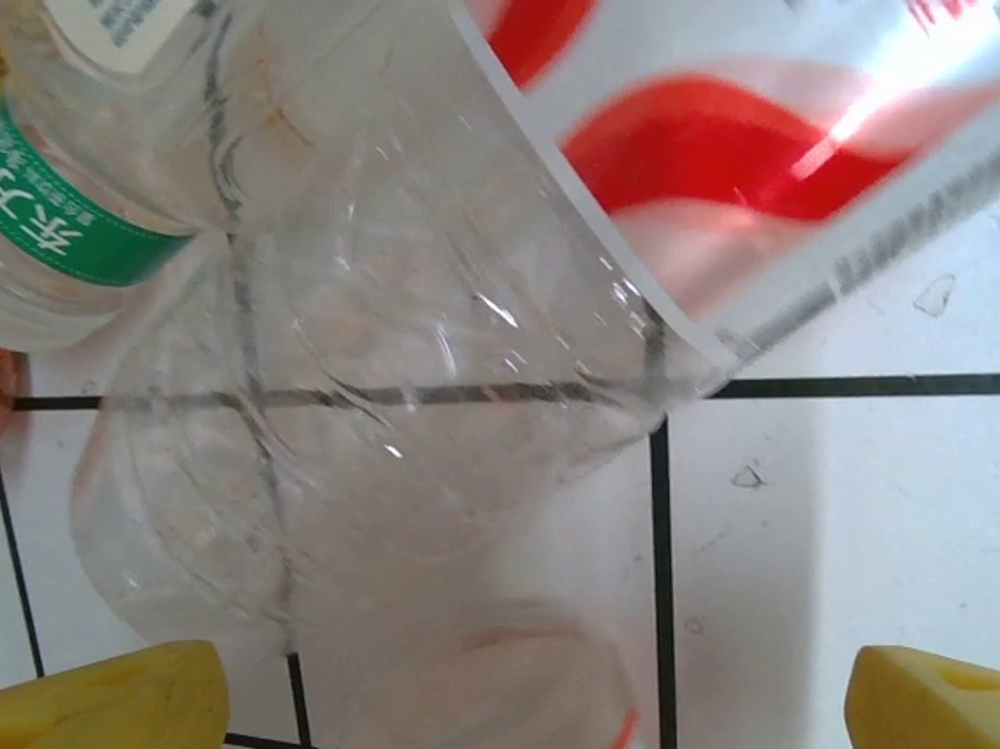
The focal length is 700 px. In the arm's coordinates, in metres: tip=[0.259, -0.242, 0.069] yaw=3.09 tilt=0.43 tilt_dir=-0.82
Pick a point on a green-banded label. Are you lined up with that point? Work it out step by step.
Green-banded label: at (27, 201)
Where the gripper would land: (622, 538)
Error right in the image ≈ -0.100 m
Error up in the image ≈ 0.069 m
Image right, in the arm's axes = (cos(yaw), sin(yaw)) = (cos(3.09), sin(3.09)) = (-0.999, 0.052)
Image up, in the arm's axes = (-sin(yaw), cos(yaw)) = (-0.052, -0.999)
Move = error right × image right + error up × image up = -0.100 × (-0.999, 0.052) + 0.069 × (-0.052, -0.999) = (0.096, -0.074) m
Goal = tip + move = (0.259, -0.242) + (0.096, -0.074) = (0.355, -0.316) m
Length of the move = √(0.096² + (-0.074)²) = 0.121 m
Lined up (within 0.02 m)? 0.121 ≥ 0.02, so no
